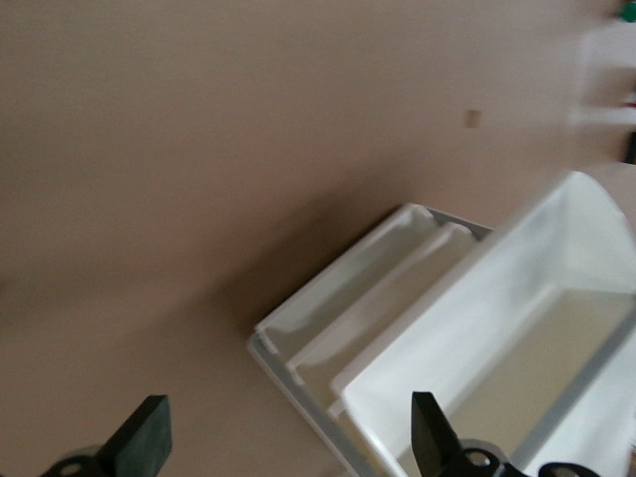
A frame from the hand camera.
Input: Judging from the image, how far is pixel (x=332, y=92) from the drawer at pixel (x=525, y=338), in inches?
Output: 11.9
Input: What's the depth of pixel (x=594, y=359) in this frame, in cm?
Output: 30.1
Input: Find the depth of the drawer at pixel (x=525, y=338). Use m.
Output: 0.369
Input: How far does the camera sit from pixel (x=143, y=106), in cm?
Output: 32.4
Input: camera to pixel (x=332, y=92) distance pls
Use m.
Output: 0.421
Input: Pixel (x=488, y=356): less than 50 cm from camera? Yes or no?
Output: Yes.
